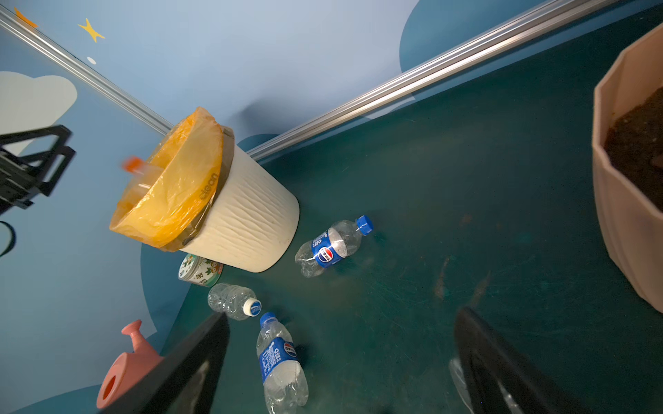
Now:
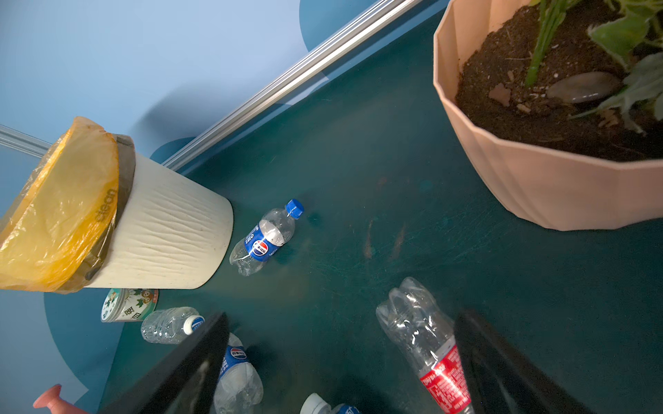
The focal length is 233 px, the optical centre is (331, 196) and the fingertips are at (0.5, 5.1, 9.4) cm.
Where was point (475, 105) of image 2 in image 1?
[629, 170]
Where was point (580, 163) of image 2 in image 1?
out of view
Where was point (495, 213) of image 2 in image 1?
[619, 295]
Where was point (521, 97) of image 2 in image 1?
out of view
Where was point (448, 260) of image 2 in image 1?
[543, 332]
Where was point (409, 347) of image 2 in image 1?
out of view
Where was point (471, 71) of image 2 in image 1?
[629, 130]
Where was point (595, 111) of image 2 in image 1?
out of view
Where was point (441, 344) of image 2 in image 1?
out of view
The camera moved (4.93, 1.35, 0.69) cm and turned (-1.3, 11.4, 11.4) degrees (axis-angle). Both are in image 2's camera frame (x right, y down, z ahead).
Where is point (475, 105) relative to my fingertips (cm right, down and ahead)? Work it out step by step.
In image 1: (629, 170)
Lens distortion: small
With the camera's turn undone = (629, 170) rotated by (1.3, -11.4, -11.4) degrees = (523, 126)
Shift in x = 523 - 475 = 48 px
Pixels from centre = 523 - 331 = 192 px
Depth = (focal length · move right - pixels from centre · move ahead) / shift = (233 · 4.93 - 192 · 0.69) / 48 = (1148.69 - 132.48) / 48 = 1016.21 / 48 = 21.2 cm
Right of the camera ≈ 13.1 cm
Down from the camera ≈ -7.7 cm
Offset = (right, down, depth) - fingertips = (13.1, -7.7, 21.2) - (0.5, 5.1, 9.4) = (12.6, -12.8, 11.8) cm
Between the fingers? no
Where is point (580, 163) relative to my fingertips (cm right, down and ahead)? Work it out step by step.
In image 1: out of view, so can't triangulate
Estimated depth ≈ 11.2 cm
Right of the camera ≈ 12.1 cm
Down from the camera ≈ -1.5 cm
Offset = (right, down, depth) - fingertips = (12.1, -1.5, 11.2) - (0.5, 5.1, 9.4) = (11.6, -6.6, 1.8) cm
Between the fingers? no
